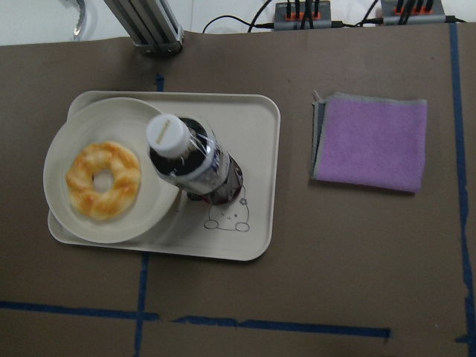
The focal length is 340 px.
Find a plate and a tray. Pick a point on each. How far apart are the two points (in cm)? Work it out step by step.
Plate: at (120, 120), depth ≈ 48.9 cm
Tray: at (232, 230), depth ≈ 44.6 cm
Gap in the image plane ≈ 22.0 cm
Depth gap = 48.9 − 44.6 = 4.3 cm
Straight-line distance = √(gap in the image plane² + depth gap²) = √(22.0² + 4.3²) = 22.4 cm
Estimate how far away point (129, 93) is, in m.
0.497
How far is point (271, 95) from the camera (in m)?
0.476
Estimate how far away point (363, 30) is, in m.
0.476
